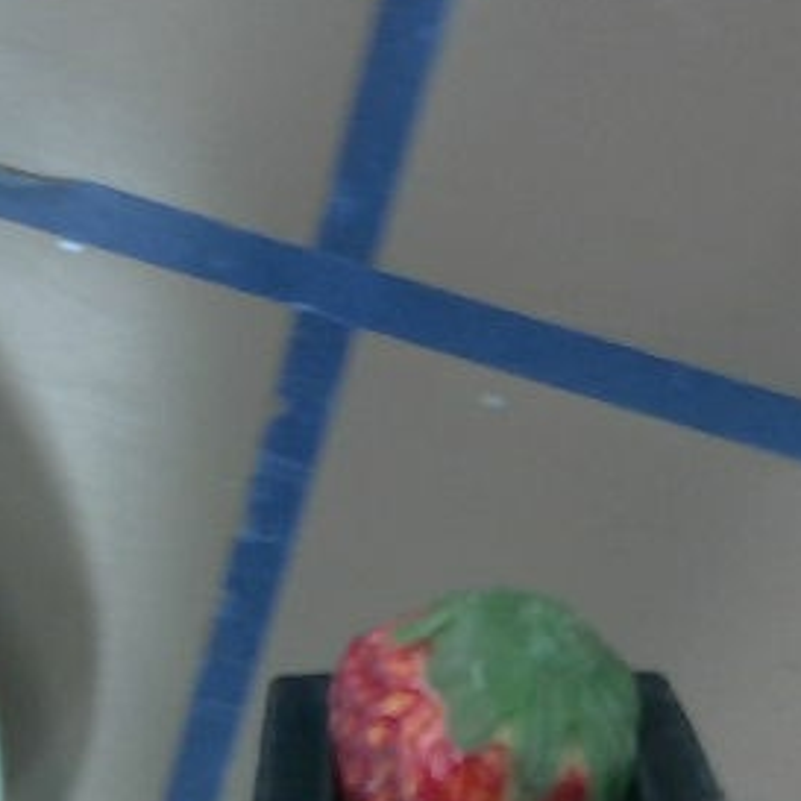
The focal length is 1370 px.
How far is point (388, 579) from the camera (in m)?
0.23
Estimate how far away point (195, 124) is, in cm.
19.9
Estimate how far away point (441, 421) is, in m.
0.21
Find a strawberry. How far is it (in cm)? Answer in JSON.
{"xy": [482, 717], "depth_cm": 12.8}
